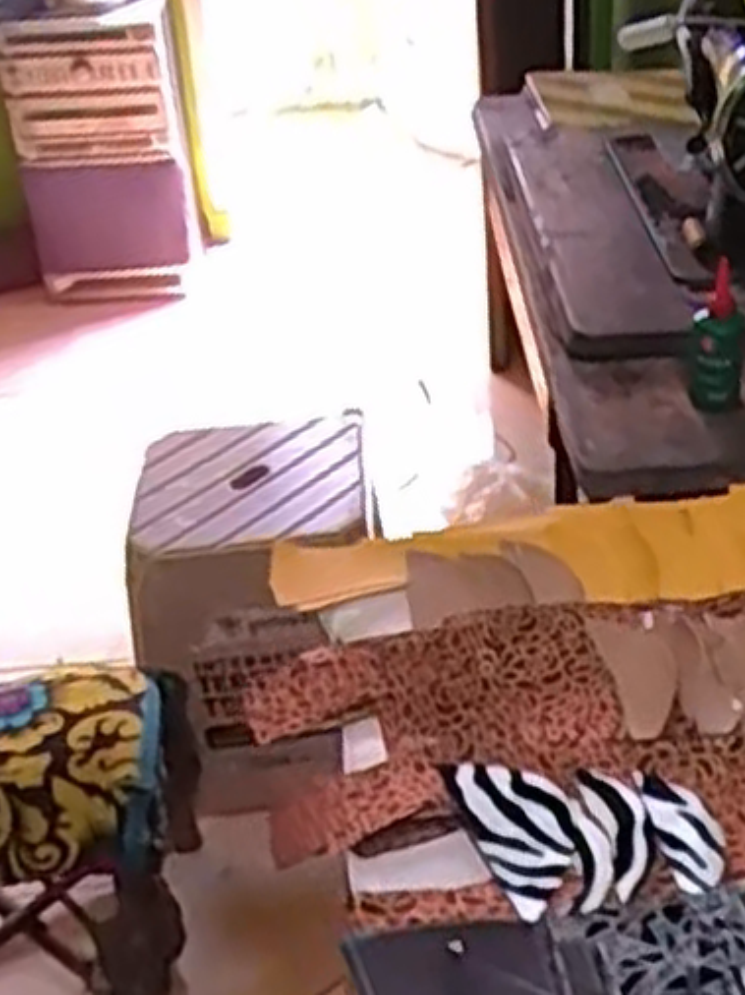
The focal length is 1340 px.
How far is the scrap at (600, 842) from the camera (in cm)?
69.1
